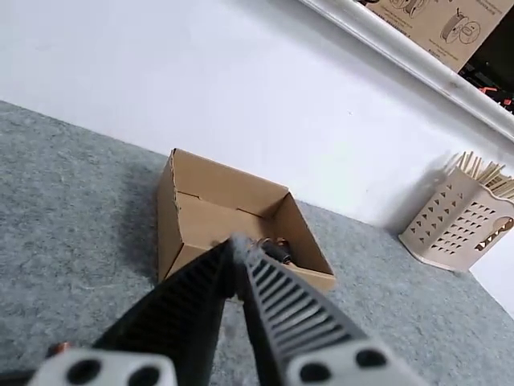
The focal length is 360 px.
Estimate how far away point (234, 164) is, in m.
0.510
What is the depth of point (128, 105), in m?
0.428
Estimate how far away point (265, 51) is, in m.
0.435
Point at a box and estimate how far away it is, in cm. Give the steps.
Position in the image: (209, 201)
Opposite edges: (157, 214), (305, 222)
Size in the image = sqrt((305 - 157)^2 + (222 - 214)^2) = 148 px
Physical size ≈ 16.2 cm
Depth = focal length * physical size / size in the image = 360 * 16.2 / 148 = 39.4 cm
